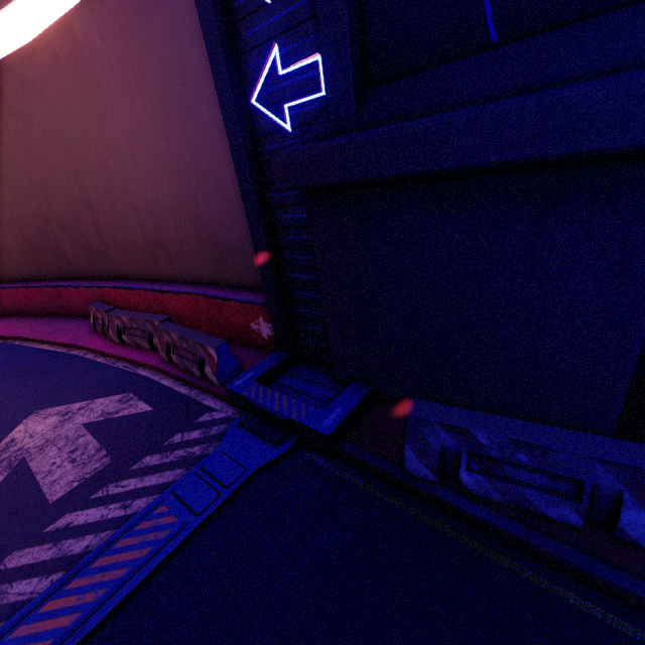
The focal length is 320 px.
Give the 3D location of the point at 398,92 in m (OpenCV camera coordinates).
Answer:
(0.85, -2.59, 3.62)

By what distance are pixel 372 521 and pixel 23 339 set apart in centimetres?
1326

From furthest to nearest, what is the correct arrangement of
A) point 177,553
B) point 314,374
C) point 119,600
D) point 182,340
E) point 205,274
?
point 205,274 > point 182,340 > point 314,374 > point 177,553 > point 119,600

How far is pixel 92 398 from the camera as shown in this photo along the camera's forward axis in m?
7.23

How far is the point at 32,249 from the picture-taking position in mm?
12258

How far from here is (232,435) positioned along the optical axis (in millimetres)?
5375

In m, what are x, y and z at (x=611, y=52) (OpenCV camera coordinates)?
(2.23, -2.08, 2.49)

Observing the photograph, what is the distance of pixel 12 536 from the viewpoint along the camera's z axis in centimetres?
440

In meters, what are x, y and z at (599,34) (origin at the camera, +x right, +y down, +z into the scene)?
(2.21, -2.30, 2.58)

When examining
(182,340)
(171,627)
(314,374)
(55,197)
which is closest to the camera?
(171,627)

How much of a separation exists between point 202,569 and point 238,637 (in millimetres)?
838

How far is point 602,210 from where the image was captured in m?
2.81

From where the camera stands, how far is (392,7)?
346 cm

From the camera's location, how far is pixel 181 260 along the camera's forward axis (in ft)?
29.8

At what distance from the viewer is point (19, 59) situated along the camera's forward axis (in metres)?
8.45

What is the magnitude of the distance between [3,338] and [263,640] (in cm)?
1405

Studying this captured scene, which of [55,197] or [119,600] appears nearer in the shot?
[119,600]

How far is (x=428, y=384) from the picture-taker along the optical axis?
4777mm

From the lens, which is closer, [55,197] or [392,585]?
[392,585]

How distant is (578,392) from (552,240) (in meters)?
1.73

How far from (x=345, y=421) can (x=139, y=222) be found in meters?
8.32

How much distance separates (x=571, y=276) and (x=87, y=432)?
7.98 m

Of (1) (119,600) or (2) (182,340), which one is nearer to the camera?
(1) (119,600)
